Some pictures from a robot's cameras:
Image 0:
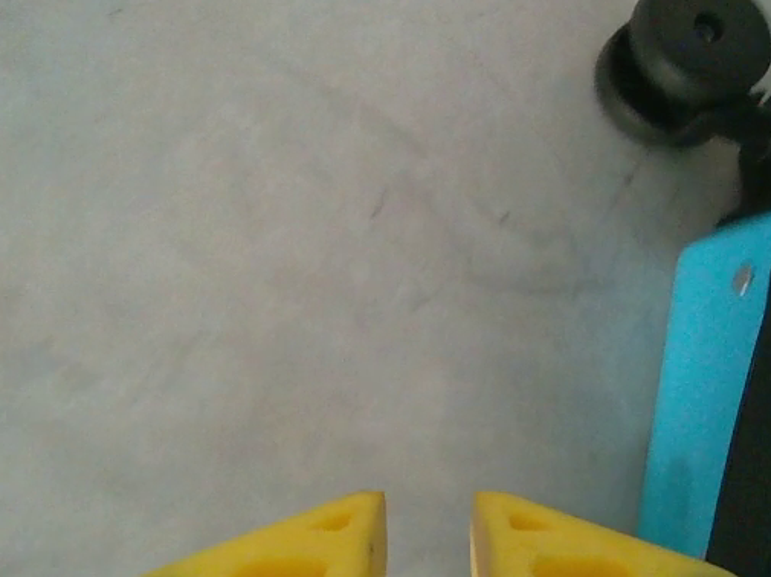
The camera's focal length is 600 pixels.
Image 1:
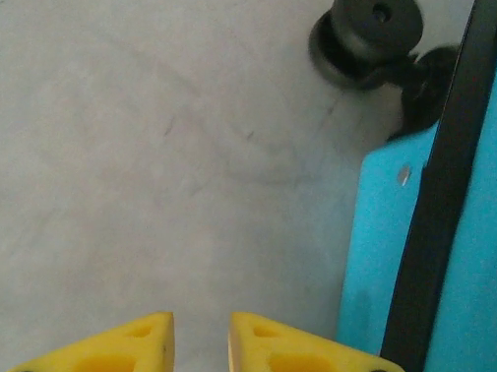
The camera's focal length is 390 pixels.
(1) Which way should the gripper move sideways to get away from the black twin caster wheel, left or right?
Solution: Left.
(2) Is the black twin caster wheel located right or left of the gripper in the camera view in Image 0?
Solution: Right.
